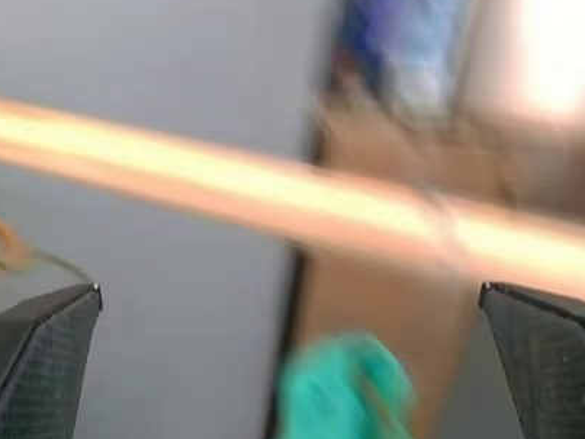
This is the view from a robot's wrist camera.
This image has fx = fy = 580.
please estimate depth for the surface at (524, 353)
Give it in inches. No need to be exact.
It's 4 in away.
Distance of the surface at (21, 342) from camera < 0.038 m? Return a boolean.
False
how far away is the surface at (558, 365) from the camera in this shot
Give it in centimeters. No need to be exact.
That's 8 cm.
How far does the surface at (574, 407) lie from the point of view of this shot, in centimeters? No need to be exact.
Somewhere near 8 cm.
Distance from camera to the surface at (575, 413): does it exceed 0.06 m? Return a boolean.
True
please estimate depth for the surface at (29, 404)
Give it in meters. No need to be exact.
Somewhere near 0.07 m.
